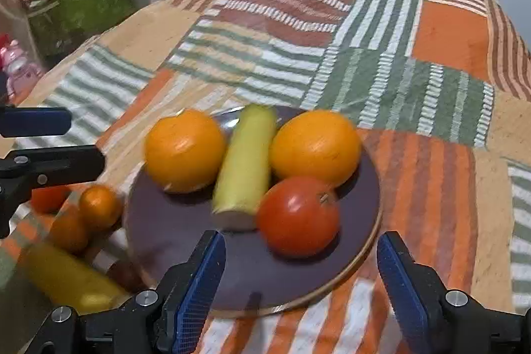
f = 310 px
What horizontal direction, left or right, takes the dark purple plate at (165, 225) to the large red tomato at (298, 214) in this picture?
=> Right.
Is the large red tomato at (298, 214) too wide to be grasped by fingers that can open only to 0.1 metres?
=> No.
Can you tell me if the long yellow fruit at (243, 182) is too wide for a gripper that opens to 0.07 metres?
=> No.
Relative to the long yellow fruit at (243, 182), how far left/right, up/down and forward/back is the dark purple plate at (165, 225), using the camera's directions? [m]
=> 0.064 metres left, then 0.034 metres down, then 0.013 metres forward.
